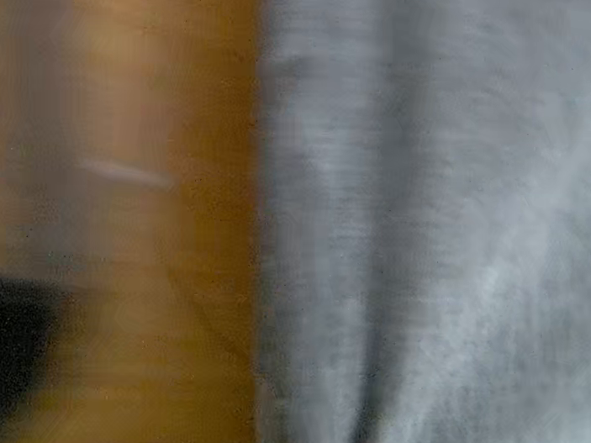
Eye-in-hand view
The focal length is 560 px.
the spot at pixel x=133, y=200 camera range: 9.9 cm
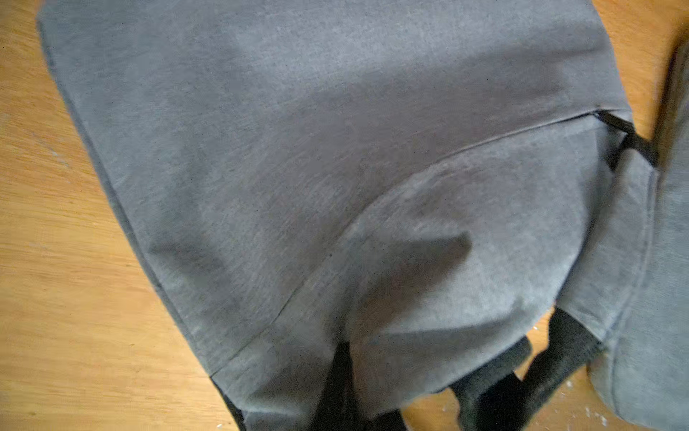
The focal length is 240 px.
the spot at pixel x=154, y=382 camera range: 17.6 cm
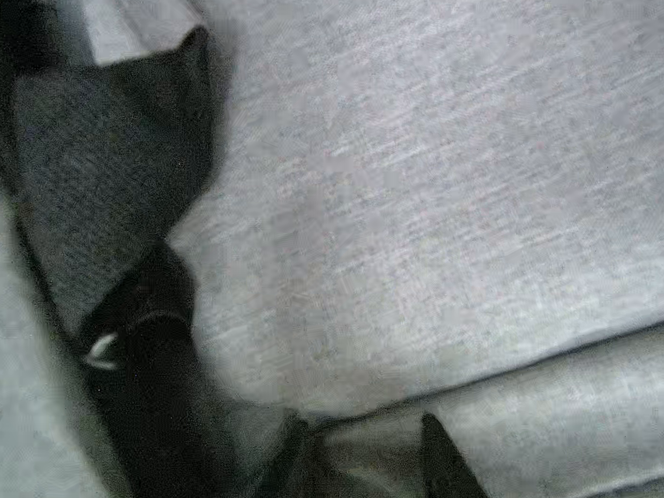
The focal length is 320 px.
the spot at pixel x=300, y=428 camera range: 9.2 cm
